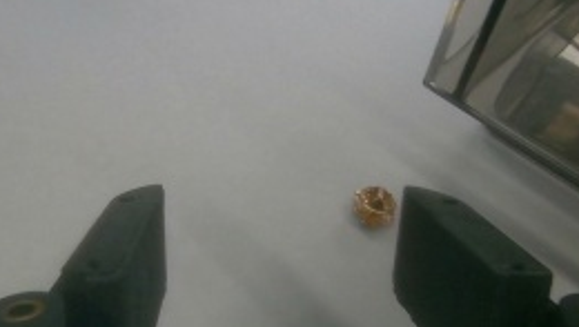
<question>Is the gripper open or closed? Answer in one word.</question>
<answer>Open</answer>
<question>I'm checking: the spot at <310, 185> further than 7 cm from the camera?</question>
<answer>yep</answer>
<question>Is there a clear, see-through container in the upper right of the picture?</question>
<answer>Yes, there is.</answer>
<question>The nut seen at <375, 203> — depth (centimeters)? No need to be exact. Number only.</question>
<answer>16</answer>
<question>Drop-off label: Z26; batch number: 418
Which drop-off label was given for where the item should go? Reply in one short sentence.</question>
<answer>The drop-off label is Z26.</answer>
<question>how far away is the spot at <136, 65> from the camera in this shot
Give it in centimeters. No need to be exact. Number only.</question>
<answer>19</answer>
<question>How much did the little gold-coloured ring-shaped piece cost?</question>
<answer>Can't tell from the photo.</answer>
